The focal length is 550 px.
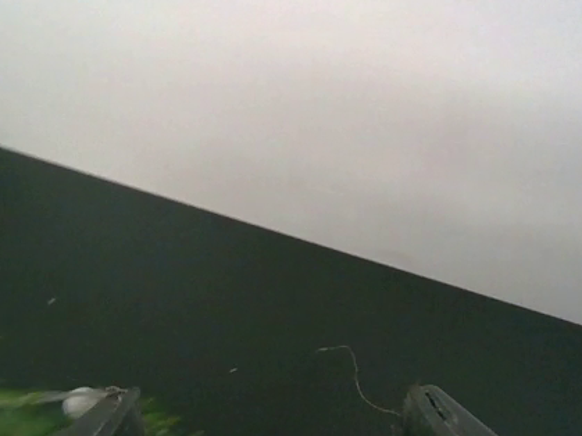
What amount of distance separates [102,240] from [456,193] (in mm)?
390

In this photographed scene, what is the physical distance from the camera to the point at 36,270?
58.7cm

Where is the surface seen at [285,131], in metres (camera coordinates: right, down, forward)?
(-0.006, -0.085, 0.536)

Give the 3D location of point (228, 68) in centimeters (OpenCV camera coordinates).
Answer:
(-5.9, -14.0, 51.1)

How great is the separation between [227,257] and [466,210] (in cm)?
25.5

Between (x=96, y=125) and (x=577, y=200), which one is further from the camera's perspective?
(x=96, y=125)

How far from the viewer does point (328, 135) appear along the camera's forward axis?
0.52m

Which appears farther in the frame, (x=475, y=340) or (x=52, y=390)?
(x=475, y=340)

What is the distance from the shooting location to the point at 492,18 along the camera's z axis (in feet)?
1.30

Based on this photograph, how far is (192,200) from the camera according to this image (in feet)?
2.17

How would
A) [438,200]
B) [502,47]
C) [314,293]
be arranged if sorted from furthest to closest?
[314,293] → [438,200] → [502,47]

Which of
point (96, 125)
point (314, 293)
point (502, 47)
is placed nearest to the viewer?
point (502, 47)

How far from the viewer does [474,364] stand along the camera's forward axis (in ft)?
1.69

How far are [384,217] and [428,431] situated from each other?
0.49 m

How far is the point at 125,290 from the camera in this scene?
1.865ft

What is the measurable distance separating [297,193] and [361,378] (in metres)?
0.20

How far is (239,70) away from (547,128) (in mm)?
268

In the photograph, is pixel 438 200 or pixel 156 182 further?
pixel 156 182

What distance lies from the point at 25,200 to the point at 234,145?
0.969ft

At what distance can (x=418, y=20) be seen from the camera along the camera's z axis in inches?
16.44

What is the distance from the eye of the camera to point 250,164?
0.58 m

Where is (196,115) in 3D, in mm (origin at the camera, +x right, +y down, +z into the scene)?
(-99, -107, 565)

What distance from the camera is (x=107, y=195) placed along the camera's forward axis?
0.67 m
